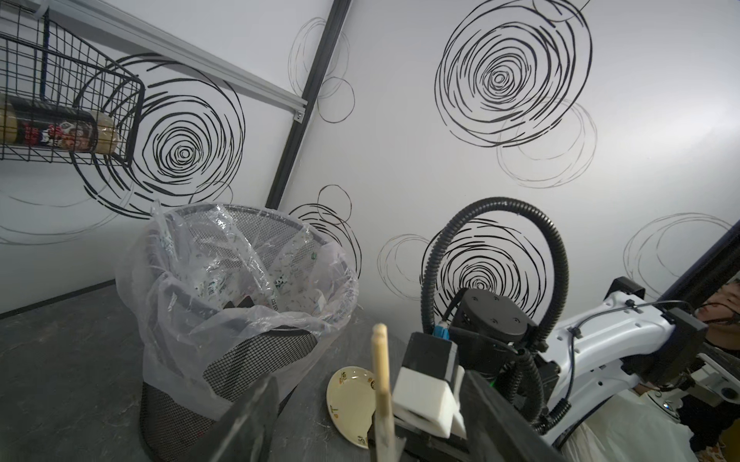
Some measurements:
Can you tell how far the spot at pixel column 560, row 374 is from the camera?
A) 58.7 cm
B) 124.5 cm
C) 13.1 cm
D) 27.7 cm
D)

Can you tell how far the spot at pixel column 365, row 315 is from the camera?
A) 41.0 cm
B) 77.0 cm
B)

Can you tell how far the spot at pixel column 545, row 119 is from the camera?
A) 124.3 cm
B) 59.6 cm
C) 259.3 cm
B)

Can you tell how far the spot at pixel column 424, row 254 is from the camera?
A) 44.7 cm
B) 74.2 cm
B)

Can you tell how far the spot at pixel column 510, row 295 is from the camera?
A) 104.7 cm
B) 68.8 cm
B)

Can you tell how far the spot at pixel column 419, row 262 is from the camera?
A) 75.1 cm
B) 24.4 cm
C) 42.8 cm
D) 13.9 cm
A)

